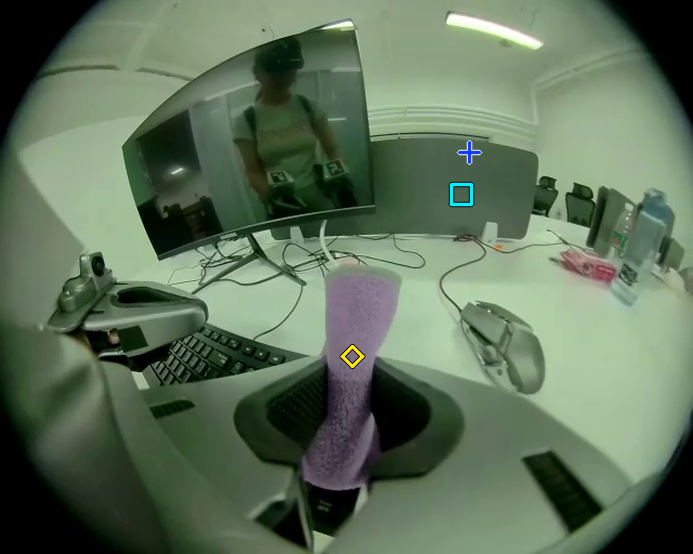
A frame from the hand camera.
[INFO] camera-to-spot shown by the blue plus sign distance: 266 mm
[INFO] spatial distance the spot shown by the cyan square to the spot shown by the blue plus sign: 103 mm
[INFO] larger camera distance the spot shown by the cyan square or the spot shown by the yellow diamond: the spot shown by the cyan square
